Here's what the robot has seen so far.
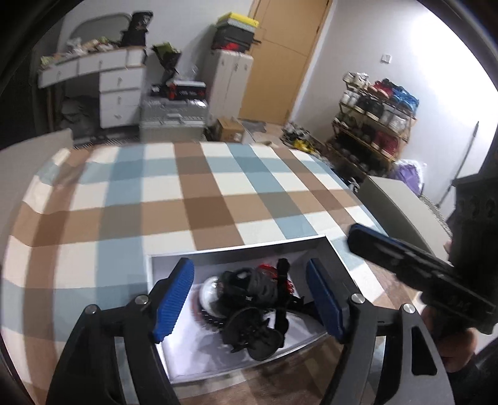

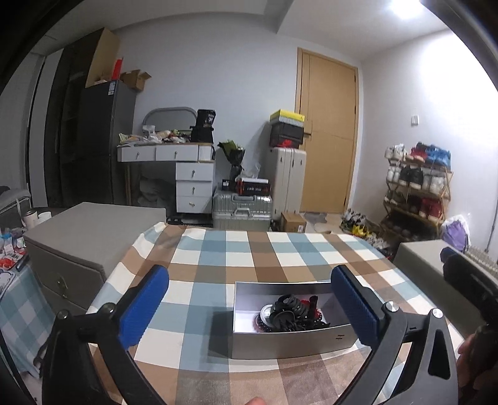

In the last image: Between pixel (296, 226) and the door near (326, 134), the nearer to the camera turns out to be pixel (296, 226).
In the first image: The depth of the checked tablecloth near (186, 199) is 28 cm.
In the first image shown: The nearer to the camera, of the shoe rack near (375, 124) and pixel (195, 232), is pixel (195, 232).
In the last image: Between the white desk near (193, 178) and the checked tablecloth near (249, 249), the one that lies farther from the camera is the white desk.
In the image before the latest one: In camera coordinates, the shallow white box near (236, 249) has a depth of 16 cm.
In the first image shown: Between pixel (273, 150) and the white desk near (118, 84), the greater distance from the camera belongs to the white desk near (118, 84).
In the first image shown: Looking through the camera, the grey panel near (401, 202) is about 42 cm away.
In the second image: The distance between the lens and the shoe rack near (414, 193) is 119 cm.
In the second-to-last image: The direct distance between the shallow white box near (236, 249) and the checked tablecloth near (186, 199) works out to 15 cm.
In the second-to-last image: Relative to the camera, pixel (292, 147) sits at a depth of 161 cm.
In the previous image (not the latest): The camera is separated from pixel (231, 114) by 145 cm.
